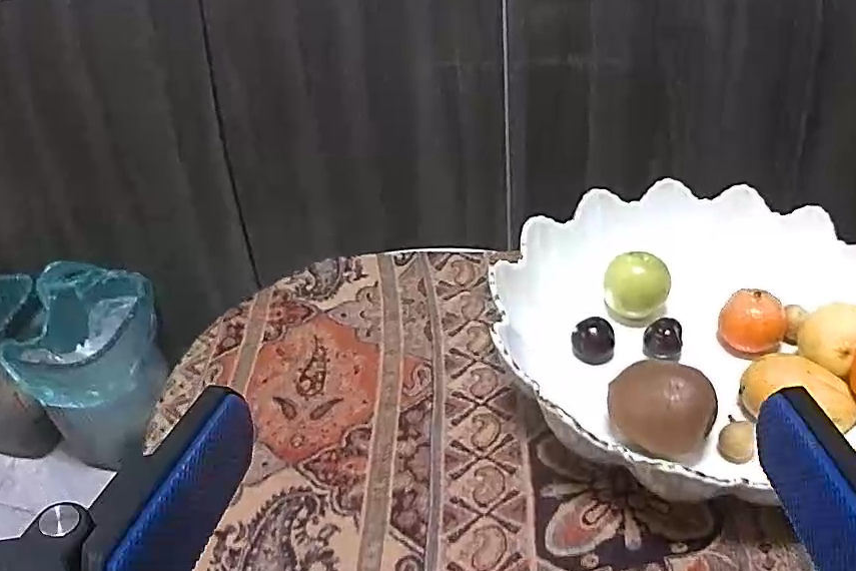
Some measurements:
Can I get the width of the green apple at (637, 278)?
A. 2.0 cm
B. 4.6 cm
C. 3.0 cm
B

Tell me the distance between the camera and the white scalloped platter at (725, 242).
A. 68.3 cm
B. 101.1 cm
C. 46.1 cm
C

Please estimate how far the white scalloped platter at (725, 242) lies from the green apple at (637, 278).
A. 2.4 cm
B. 10.1 cm
C. 20.6 cm
D. 5.0 cm
B

